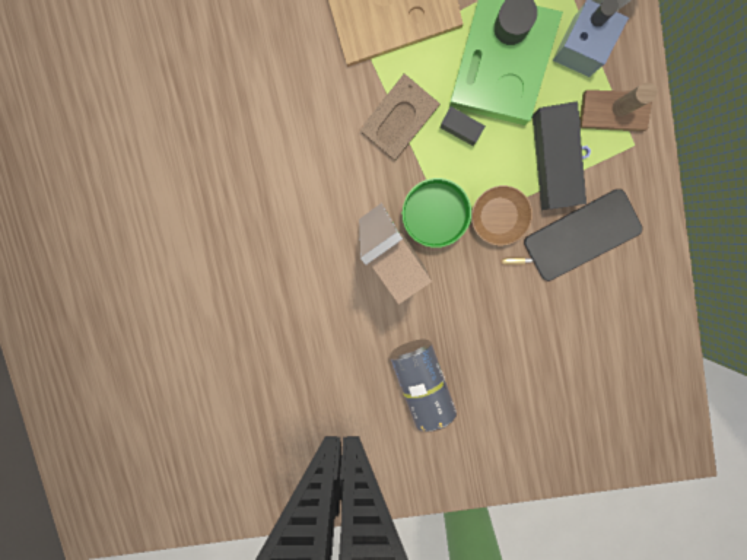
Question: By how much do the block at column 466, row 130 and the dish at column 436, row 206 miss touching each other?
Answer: 6.3 centimetres

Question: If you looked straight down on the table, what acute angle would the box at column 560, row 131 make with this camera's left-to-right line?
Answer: 82 degrees

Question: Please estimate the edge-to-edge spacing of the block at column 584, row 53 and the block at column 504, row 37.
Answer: 1.0 centimetres

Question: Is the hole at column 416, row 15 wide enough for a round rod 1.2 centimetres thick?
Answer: yep

